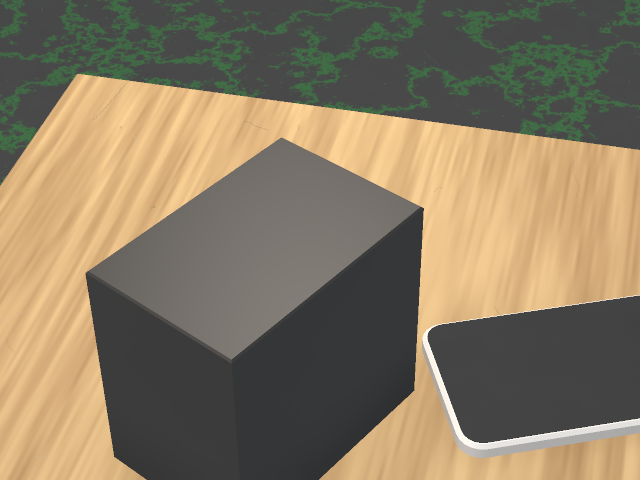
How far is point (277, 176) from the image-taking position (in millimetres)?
526

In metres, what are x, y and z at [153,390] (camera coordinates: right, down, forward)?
(-0.060, 0.054, 0.497)

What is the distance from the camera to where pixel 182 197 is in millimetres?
676

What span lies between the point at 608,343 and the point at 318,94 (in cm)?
142.3

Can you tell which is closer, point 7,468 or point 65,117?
point 7,468

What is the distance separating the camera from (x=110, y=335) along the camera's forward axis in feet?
1.631

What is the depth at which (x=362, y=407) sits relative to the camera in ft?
1.779

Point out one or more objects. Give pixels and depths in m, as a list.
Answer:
- box (260, 323): 0.464 m

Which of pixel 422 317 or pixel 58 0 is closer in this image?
pixel 422 317

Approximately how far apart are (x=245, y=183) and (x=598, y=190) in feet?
0.743

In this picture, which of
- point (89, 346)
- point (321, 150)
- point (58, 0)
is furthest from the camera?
point (58, 0)

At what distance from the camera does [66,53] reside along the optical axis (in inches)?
81.38

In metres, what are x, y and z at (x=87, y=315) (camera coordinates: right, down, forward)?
(-0.103, 0.033, 0.612)

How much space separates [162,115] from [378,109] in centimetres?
123.7

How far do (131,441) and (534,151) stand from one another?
0.278 metres

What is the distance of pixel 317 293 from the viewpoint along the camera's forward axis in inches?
18.74

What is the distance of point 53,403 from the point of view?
57.2 cm

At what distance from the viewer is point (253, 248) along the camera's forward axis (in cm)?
49.4
